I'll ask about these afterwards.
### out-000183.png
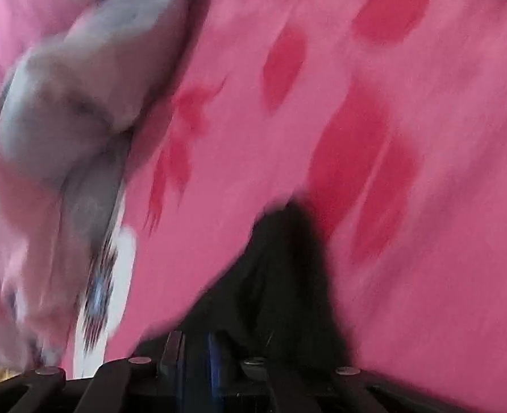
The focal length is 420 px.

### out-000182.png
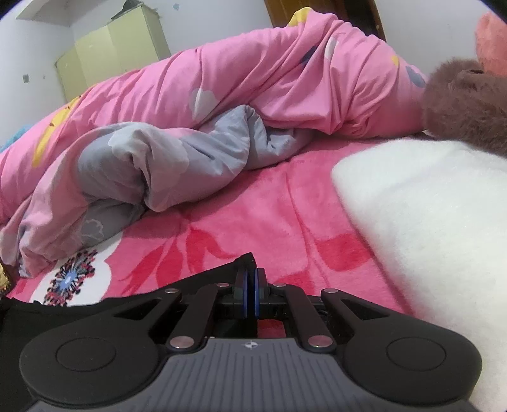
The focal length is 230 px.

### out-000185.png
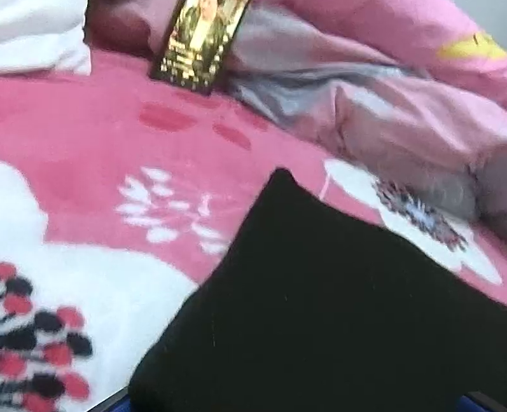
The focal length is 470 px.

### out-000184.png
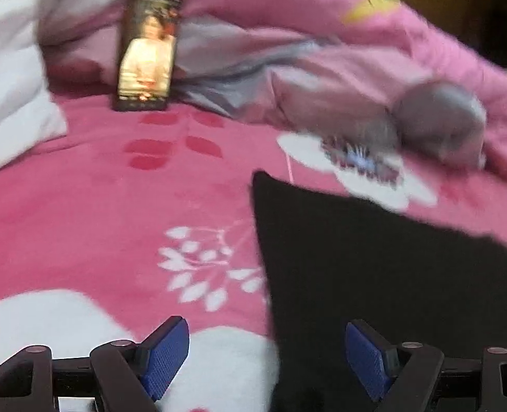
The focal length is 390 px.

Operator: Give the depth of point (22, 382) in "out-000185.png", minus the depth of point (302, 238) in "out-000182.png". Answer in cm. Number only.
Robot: -9.3
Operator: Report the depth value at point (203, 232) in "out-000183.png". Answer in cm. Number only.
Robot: 23.5
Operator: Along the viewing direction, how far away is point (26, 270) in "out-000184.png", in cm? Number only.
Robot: 18.4
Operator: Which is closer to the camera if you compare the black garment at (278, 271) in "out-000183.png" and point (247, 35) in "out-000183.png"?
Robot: black garment at (278, 271) in "out-000183.png"
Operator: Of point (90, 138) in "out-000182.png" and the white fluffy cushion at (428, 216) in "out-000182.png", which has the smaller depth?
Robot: white fluffy cushion at (428, 216) in "out-000182.png"
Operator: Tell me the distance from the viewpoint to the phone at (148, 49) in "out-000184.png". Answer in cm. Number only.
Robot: 43.5
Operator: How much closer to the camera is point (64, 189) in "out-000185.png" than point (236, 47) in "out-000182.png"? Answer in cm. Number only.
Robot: 8.9
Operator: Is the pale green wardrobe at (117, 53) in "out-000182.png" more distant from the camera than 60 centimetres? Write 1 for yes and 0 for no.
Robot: 1
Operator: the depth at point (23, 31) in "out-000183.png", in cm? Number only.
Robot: 38.0
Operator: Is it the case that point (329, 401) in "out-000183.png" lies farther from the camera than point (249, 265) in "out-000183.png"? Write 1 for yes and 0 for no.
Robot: 0
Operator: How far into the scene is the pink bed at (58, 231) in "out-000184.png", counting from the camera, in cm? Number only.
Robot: 22.0
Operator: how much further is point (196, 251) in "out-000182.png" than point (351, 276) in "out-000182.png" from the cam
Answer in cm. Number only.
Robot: 7.9
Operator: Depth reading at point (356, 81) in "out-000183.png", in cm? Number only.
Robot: 15.4
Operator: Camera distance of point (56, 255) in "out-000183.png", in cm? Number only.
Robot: 44.2
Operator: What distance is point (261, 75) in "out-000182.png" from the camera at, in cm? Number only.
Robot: 32.3
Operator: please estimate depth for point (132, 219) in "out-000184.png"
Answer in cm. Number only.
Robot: 25.5
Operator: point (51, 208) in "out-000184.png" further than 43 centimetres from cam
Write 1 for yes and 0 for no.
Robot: 0
